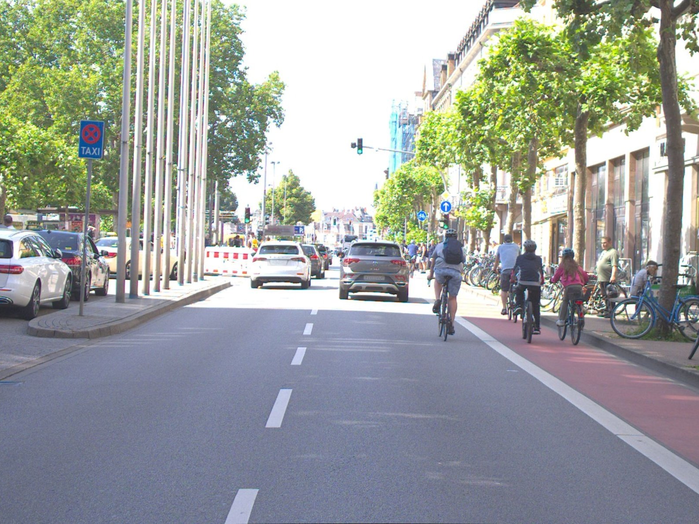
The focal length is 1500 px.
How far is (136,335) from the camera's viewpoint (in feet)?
78.8

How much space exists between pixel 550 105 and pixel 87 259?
11815mm

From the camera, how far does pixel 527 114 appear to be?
35.3 meters

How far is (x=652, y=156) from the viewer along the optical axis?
164ft

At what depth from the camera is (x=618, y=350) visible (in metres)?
23.2

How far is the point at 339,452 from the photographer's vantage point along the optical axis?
1084cm

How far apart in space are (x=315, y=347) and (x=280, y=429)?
30.1 ft

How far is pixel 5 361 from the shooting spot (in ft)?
58.9

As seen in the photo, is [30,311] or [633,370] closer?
[633,370]

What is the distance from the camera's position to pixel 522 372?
18.3 meters

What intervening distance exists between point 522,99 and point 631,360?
42.1 feet

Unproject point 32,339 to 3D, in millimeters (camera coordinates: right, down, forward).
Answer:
(-4588, 1115, 21661)

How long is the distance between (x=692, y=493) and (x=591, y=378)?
853 cm

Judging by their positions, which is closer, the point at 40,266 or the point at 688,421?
the point at 688,421

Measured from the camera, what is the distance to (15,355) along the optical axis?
1879cm

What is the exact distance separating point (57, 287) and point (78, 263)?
4.31 metres

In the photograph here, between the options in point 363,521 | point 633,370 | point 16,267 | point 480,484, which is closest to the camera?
point 363,521

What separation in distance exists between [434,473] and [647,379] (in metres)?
8.90

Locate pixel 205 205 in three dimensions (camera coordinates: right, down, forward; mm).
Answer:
(-4216, -1660, 44020)

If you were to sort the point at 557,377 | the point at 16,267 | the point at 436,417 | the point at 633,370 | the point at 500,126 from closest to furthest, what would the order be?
1. the point at 436,417
2. the point at 557,377
3. the point at 633,370
4. the point at 16,267
5. the point at 500,126

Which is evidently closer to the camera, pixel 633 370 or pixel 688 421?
pixel 688 421

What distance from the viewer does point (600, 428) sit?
42.6 feet

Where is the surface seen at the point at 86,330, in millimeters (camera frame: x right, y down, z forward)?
(-3932, 1022, 22426)
